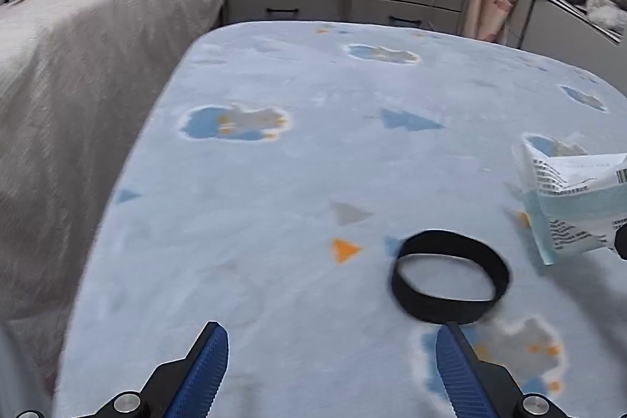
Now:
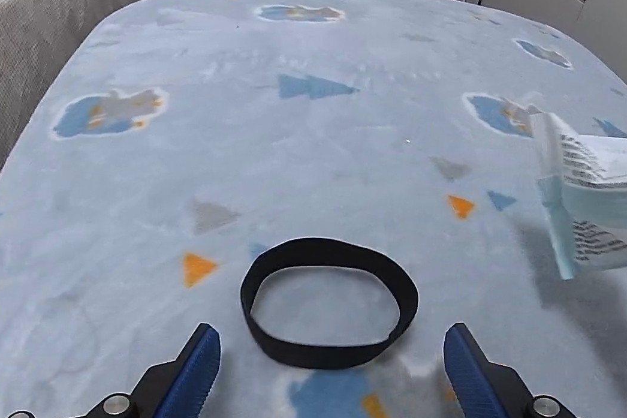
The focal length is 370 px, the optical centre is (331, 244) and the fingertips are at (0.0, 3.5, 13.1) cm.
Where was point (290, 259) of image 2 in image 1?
[419, 247]
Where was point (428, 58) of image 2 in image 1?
[494, 102]
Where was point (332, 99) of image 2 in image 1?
[425, 132]
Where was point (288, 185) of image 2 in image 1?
[405, 195]
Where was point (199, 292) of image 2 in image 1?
[349, 268]
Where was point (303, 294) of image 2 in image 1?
[428, 272]
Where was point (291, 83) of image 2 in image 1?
[391, 116]
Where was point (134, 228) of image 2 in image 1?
[284, 217]
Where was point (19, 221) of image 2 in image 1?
[164, 202]
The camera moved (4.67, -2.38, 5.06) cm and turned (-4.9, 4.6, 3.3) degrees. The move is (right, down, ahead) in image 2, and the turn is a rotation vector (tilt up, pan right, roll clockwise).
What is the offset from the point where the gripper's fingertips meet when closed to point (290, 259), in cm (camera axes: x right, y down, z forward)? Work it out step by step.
Match in image 1: (419, 247)
Lens distortion: small
Corrected for the turn = (419, 247) rotated by (4.9, -4.6, -3.3) degrees = (388, 211)
Parallax in x = 388 - 290 = 98 px
Pixels from centre = 388 - 331 = 57 px
Depth = (focal length * move right - pixels from centre * move ahead) / parallax = (370 * 4.67 - 57 * 5.06) / 98 = (1727.9 - 288.42) / 98 = 1439.48 / 98 = 14.7 cm
Right of the camera = (x - centre x) * depth / focal length = (290 - 331) * 14.7 / 370 = -1.6 cm
Down from the camera = (y - centre y) * depth / focal length = (259 - 244) * 14.7 / 370 = 0.6 cm
From the fingertips = (right, down, depth) - fingertips = (-1.6, 0.6, 14.7) - (0.0, 3.5, 13.1) = (-1.6, -2.9, 1.6) cm
If I closed now, would that point be between the fingertips? no
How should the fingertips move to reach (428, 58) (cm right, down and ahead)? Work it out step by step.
Match in image 1: (494, 102)
Lens distortion: too large to triangulate
Depth by eye: about 28.0 cm
Right of the camera: about 8.3 cm
Down from the camera: about -15.9 cm
From the fingertips = (right, down, depth) - fingertips = (8.3, -15.9, 28.0) - (0.0, 3.5, 13.1) = (8.3, -19.4, 14.9) cm
If I closed now, would that point be between the fingertips? no
